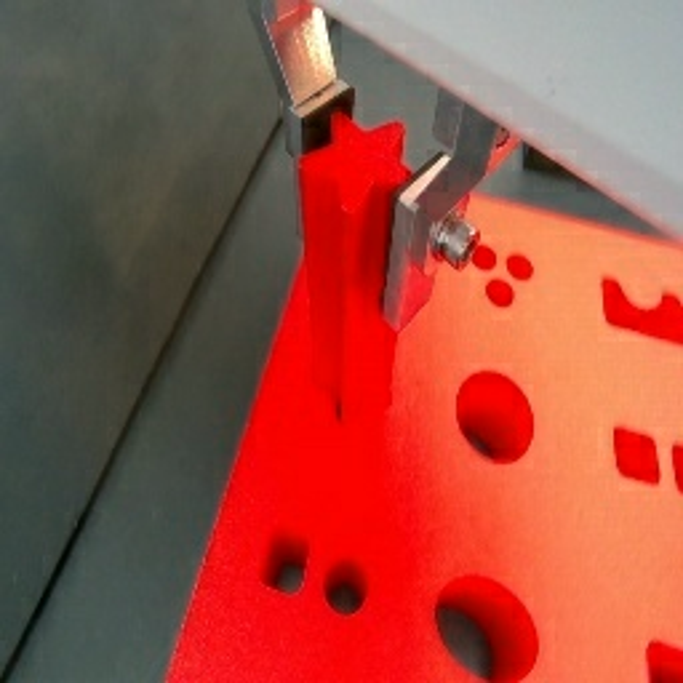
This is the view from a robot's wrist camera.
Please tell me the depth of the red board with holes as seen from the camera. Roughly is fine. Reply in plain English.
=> Close to 17 cm.
